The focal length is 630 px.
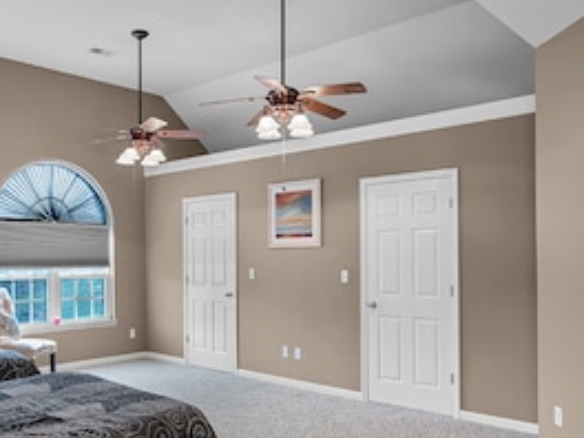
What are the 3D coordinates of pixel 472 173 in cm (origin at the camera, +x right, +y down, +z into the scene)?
(141, -35, 522)

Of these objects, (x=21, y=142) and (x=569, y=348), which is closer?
(x=569, y=348)

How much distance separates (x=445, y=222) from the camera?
17.5 feet

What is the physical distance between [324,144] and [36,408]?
398 cm

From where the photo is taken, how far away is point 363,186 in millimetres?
5838

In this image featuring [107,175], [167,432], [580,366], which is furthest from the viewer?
[107,175]

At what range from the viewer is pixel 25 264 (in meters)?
6.70

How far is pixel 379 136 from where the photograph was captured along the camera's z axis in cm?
578

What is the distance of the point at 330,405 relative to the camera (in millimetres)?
5464

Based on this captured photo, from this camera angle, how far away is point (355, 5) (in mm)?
5289

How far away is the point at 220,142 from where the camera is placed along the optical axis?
26.9 ft

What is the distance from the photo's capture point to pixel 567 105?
3843mm

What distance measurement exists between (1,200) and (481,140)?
193 inches

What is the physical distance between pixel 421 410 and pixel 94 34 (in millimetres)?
4513

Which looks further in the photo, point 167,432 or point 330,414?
point 330,414

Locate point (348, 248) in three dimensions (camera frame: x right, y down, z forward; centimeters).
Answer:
(50, 30, 596)

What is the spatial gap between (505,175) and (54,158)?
15.6 feet

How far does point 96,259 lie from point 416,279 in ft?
12.9

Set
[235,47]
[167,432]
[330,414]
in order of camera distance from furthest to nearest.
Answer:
[235,47]
[330,414]
[167,432]

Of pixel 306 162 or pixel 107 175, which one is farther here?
pixel 107 175

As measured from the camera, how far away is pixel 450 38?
18.7 feet

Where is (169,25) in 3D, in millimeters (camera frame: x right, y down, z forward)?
(-1135, -1731, 5669)

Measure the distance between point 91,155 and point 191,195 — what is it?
50.5 inches
